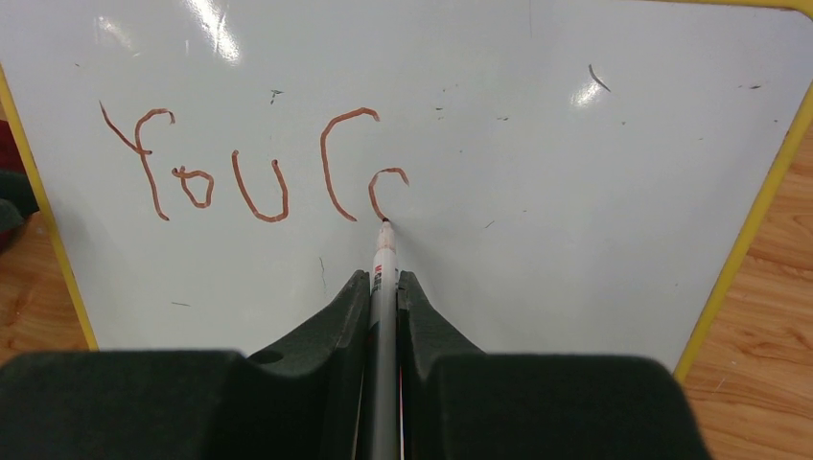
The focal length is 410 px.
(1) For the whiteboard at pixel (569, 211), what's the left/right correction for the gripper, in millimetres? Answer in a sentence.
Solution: The left/right displacement of the whiteboard at pixel (569, 211) relative to the tool tip is 78 mm right.
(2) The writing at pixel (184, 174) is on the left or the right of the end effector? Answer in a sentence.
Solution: To reach the writing at pixel (184, 174), the hand has to go left.
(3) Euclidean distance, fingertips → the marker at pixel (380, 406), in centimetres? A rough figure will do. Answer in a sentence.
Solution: Measured at the fingertips, my distance to the marker at pixel (380, 406) is 6 cm.
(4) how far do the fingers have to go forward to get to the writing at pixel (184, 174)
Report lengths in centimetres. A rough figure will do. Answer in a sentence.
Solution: The writing at pixel (184, 174) lies ahead of the gripper tips, along the gripper axis, by 7 cm.
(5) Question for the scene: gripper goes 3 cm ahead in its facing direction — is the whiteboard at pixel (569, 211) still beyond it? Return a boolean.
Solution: true
